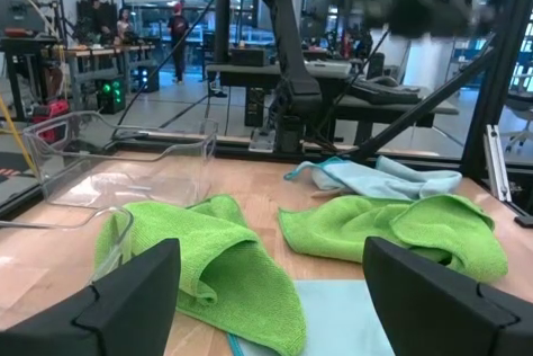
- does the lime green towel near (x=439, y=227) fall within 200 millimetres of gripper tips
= No.
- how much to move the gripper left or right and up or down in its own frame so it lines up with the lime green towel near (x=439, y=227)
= 214 millimetres to the right, 121 millimetres down.
